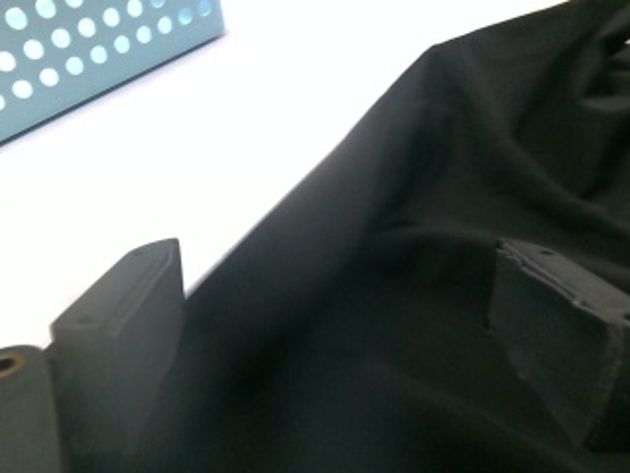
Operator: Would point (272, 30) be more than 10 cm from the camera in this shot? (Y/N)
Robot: Y
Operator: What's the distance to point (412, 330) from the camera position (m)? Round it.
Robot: I'd say 0.13 m.
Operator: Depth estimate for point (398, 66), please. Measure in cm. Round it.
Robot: I'd say 25 cm.
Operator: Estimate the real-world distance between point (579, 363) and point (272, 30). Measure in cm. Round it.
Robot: ~28 cm
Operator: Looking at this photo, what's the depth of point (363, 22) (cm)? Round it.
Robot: The camera is 28 cm from point (363, 22).
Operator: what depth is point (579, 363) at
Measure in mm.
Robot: Estimated at 71 mm.
